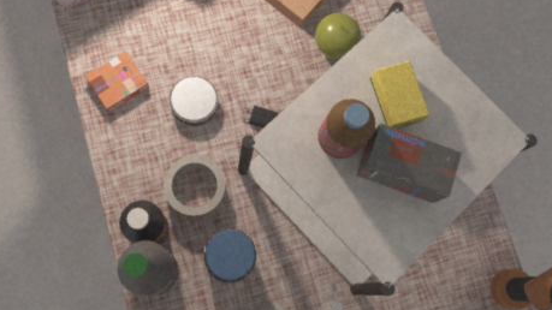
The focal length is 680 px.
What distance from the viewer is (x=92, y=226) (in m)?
1.96

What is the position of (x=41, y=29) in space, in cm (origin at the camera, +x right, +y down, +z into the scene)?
(-70.4, -37.8, 205.5)

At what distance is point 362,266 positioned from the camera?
1.18 meters

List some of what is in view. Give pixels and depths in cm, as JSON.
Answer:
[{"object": "plug", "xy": [260, 115], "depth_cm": 121.5}]

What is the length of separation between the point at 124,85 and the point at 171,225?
0.26 m

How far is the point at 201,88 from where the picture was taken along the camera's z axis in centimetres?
119.7

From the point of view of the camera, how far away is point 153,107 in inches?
47.99

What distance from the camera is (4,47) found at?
2.04 metres

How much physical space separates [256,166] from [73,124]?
0.98 m

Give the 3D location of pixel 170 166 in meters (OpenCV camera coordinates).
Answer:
(-0.185, 0.020, 1.201)

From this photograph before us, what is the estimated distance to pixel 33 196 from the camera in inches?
77.13

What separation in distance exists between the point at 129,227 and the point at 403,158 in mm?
420

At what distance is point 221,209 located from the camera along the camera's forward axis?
1.19m

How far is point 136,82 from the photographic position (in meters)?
1.20
